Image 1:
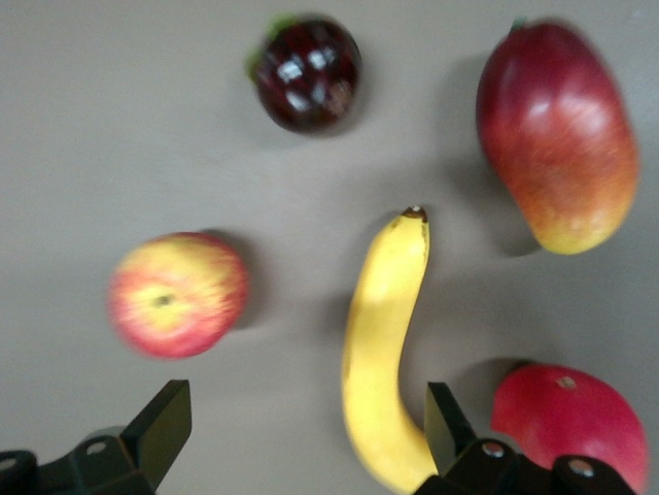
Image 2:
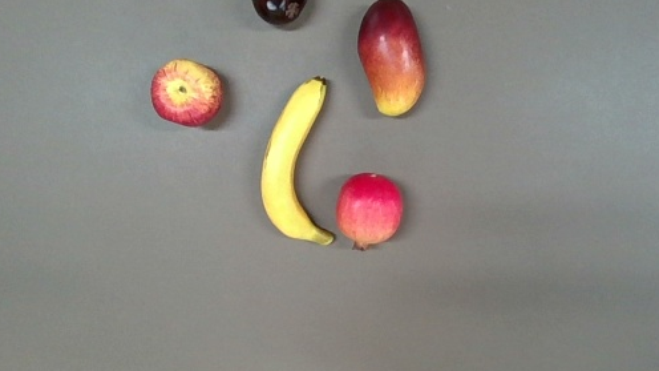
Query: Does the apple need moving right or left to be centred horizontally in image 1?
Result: right
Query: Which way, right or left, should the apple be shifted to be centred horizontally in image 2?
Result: right
